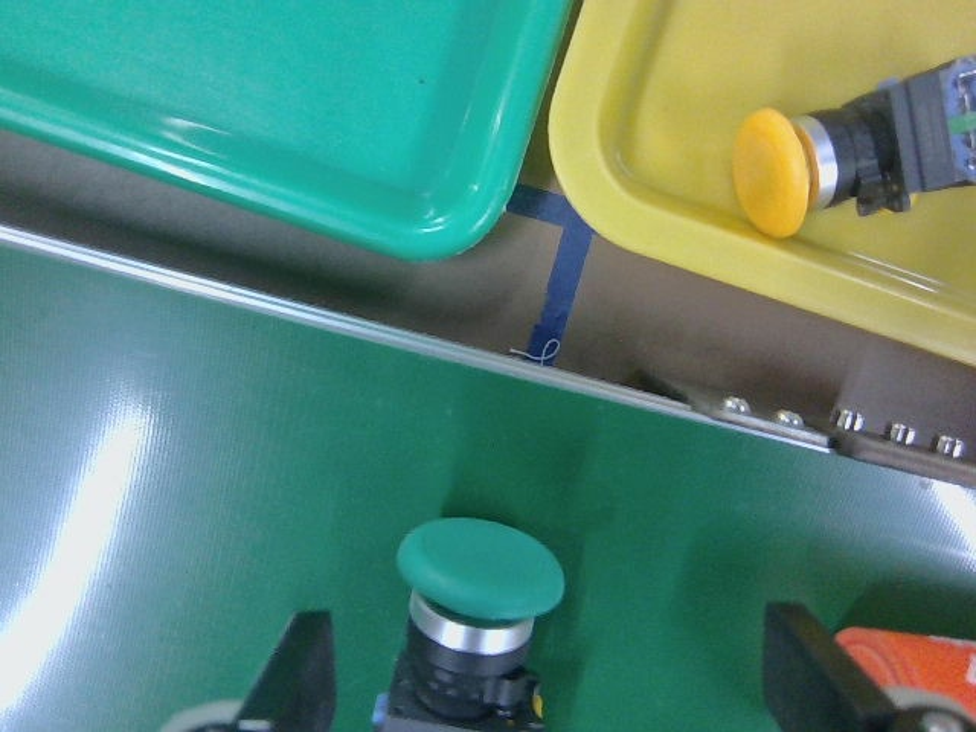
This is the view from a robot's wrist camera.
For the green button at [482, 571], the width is 3.9cm.
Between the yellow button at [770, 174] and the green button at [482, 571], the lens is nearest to the green button.
